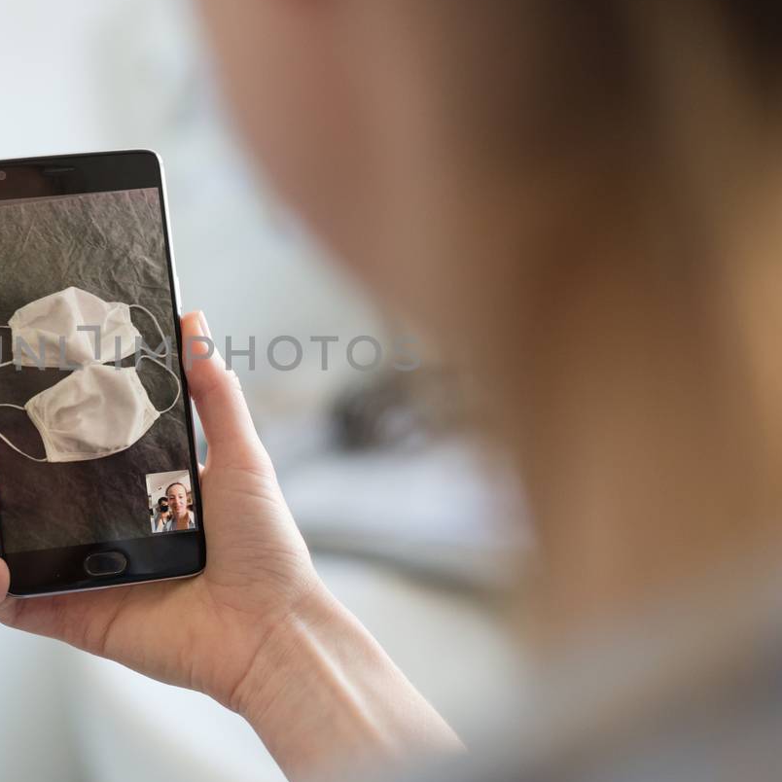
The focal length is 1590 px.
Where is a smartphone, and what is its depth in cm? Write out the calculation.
Pixel: (80, 369)
Endpoints: (52, 157), (107, 584)
Size in pixels = √((107 - 52)² + (584 - 157)²) = 431 px
True size ≈ 15.1 cm
Depth = focal length × true size / size in pixels = 1590 × 15.1 / 431 = 55.7 cm
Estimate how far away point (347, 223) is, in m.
0.27
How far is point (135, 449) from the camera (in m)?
0.56
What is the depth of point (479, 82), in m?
0.25
